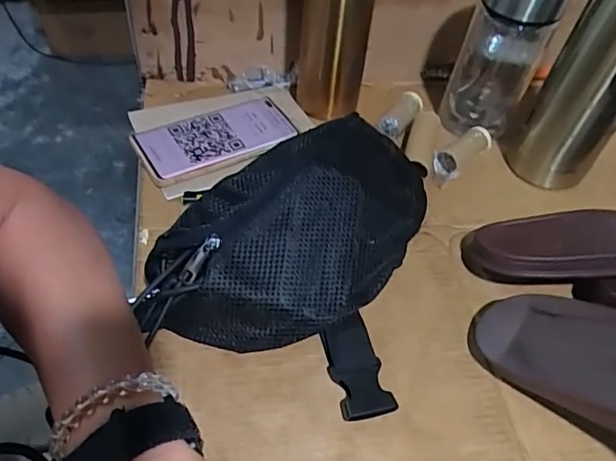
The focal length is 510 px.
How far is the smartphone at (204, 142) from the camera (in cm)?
53.1
